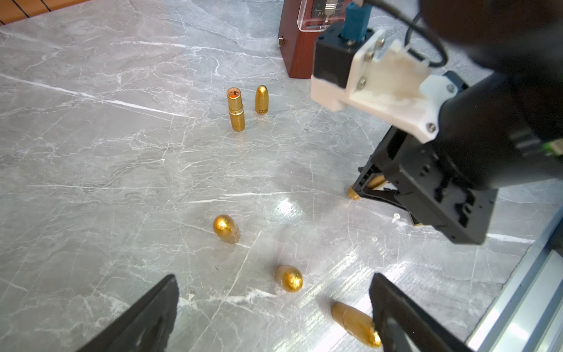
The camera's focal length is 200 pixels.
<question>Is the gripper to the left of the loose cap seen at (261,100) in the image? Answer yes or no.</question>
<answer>No.</answer>
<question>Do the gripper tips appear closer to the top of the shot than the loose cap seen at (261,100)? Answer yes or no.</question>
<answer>No.</answer>
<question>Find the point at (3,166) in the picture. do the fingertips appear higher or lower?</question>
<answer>Lower.</answer>
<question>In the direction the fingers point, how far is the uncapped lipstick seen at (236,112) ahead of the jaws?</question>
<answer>185 mm.</answer>
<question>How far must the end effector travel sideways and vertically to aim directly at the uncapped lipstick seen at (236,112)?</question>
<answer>48 mm to the left / 39 mm up.</answer>
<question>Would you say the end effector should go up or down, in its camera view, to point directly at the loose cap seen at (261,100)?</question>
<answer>Up.</answer>
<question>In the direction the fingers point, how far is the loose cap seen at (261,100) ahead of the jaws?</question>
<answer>218 mm.</answer>
